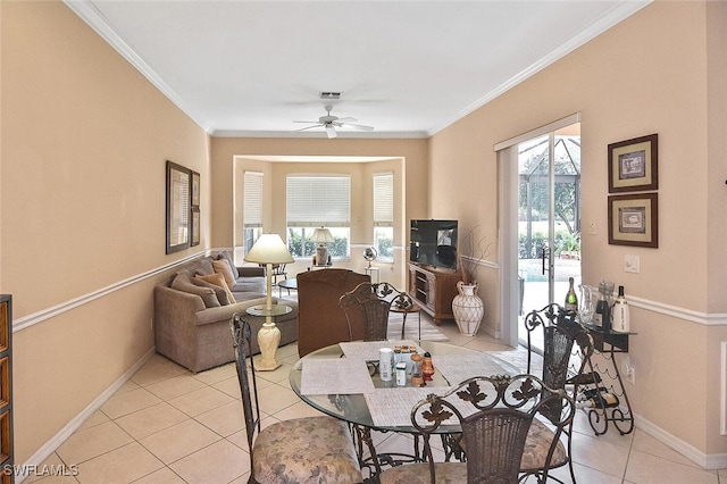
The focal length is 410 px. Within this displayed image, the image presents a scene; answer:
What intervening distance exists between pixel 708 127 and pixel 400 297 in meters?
2.15

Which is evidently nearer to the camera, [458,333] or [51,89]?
[51,89]

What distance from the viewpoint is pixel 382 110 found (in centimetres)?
573

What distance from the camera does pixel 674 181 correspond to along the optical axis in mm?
2596

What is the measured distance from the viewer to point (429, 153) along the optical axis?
7.19 metres

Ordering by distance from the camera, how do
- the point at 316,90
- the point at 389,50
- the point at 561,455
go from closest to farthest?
the point at 561,455 → the point at 389,50 → the point at 316,90

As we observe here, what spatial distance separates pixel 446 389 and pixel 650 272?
186 centimetres

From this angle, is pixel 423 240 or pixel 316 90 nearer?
pixel 316 90

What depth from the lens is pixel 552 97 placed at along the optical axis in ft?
12.4

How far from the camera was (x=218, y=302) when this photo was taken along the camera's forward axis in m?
4.08

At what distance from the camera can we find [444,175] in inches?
256

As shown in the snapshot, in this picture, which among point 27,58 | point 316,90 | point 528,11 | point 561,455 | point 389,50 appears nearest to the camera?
point 561,455

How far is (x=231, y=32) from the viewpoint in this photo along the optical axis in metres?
3.33

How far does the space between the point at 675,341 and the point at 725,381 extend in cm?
31

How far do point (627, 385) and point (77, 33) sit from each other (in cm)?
460

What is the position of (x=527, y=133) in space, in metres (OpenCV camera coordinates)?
(1.66, -1.10, 4.17)

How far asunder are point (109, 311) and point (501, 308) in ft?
13.1

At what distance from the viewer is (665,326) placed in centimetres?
267

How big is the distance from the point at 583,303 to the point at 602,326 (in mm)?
294

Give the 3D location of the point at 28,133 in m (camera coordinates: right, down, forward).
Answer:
(-1.91, -0.62, 2.35)

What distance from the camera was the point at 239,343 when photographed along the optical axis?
75.5 inches

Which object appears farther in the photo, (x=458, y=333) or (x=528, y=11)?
(x=458, y=333)

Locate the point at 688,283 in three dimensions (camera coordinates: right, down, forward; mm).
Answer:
(1984, 253, 2510)
